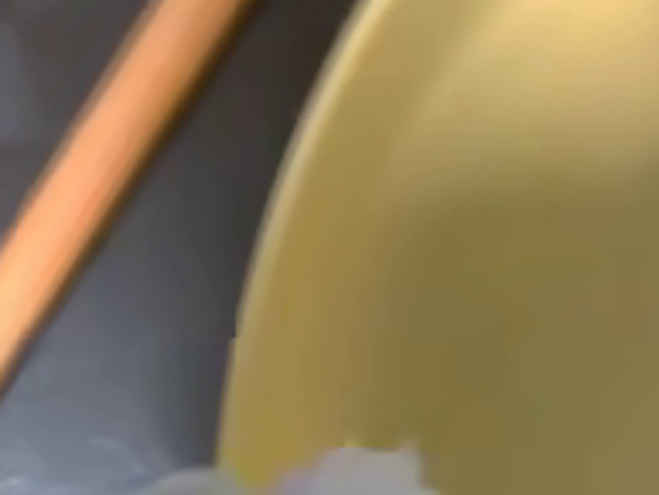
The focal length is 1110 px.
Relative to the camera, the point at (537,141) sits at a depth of 11.4cm.
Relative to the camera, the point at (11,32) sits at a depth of 11.7cm.
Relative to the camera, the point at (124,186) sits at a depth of 11.8cm.
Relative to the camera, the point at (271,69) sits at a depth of 11.8cm.
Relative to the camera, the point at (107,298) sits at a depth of 11.9cm.
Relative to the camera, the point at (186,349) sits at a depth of 11.9cm.
